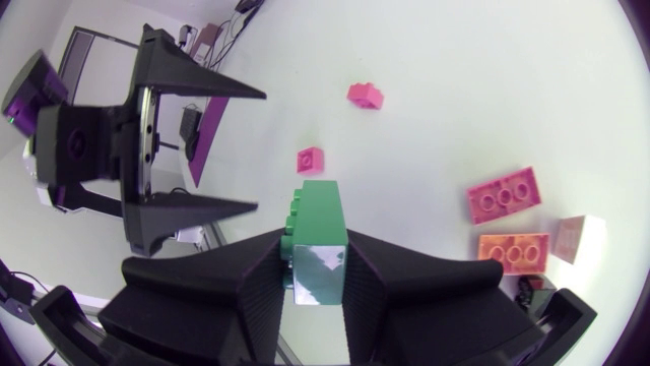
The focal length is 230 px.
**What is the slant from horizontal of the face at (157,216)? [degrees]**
roughly 64 degrees

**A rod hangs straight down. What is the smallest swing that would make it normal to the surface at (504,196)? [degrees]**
roughly 5 degrees

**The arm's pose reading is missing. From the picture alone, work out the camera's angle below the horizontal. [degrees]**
roughly 46 degrees

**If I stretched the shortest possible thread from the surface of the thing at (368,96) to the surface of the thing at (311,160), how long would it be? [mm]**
roughly 75 mm

